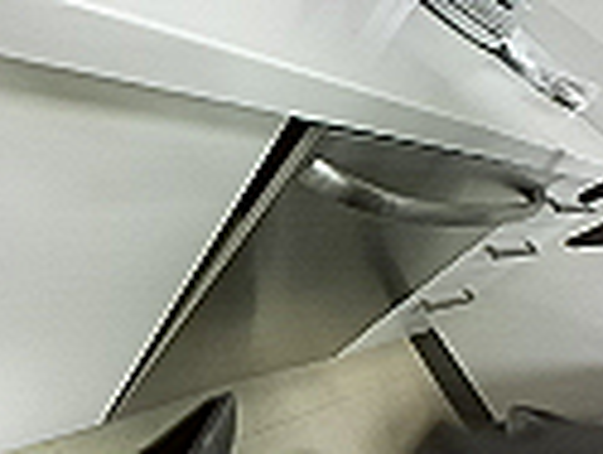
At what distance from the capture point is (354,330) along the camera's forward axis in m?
1.077

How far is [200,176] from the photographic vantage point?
15.24 inches

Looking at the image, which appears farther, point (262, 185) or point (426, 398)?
point (426, 398)

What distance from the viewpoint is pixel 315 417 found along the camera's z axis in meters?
1.178

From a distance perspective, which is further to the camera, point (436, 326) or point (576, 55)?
point (436, 326)

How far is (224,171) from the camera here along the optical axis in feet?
1.297

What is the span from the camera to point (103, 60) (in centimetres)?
23.9

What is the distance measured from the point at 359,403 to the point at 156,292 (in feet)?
3.131

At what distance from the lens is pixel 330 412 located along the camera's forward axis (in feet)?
3.978

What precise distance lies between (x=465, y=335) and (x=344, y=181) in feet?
3.991

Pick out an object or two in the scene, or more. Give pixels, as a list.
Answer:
- dishwasher [340, 258]

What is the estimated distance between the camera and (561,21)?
1.169 meters

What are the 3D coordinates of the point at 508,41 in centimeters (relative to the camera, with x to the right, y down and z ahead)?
(47.2, -42.4, 100.1)

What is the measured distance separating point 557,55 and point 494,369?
0.938m

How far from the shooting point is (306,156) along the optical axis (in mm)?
399

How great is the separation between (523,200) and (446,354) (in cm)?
89.7

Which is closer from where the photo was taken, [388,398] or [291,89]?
[291,89]

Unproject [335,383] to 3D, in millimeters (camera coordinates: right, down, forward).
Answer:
(100, 463, 1294)
